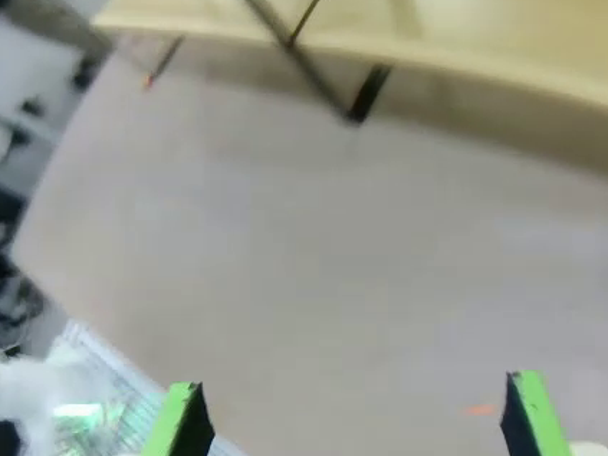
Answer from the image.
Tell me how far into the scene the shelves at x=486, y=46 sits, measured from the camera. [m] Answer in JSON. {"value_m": 0.389}
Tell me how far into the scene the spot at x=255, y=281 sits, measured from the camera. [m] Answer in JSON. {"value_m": 0.589}
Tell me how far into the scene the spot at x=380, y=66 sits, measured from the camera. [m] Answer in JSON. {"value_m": 0.609}
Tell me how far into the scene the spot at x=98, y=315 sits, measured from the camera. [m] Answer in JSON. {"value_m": 0.694}
